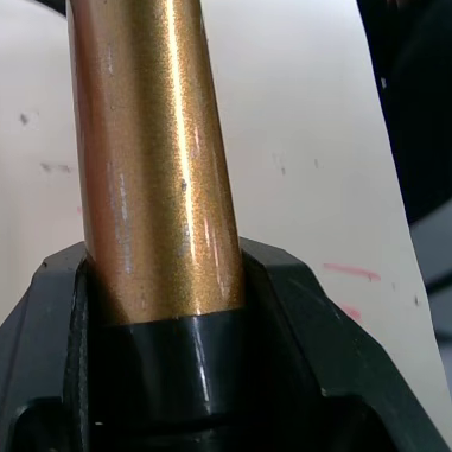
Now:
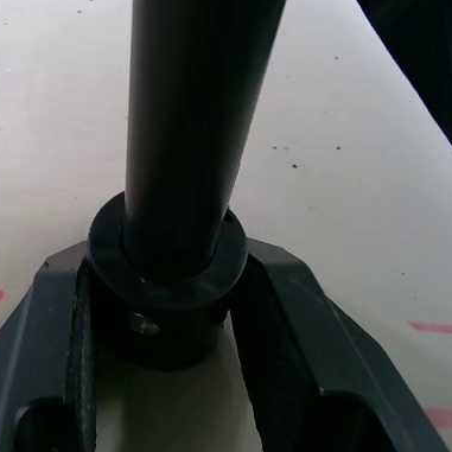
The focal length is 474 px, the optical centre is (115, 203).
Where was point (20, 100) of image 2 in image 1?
hidden
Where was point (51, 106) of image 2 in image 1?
hidden
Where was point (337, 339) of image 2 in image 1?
on the gripper
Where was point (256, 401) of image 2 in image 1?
on the gripper
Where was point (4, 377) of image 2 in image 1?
on the gripper
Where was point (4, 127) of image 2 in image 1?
hidden
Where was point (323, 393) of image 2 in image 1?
on the gripper
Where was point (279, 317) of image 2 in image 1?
on the gripper
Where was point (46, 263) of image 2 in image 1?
on the gripper
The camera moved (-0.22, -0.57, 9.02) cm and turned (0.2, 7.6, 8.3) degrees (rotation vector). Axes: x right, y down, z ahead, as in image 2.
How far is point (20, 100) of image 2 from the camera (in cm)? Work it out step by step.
Same point in image 1: hidden, so can't triangulate
Depth by eye ≈ 14.6 cm
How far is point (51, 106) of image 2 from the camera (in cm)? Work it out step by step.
Same point in image 1: hidden, so can't triangulate
Depth by eye ≈ 14.5 cm
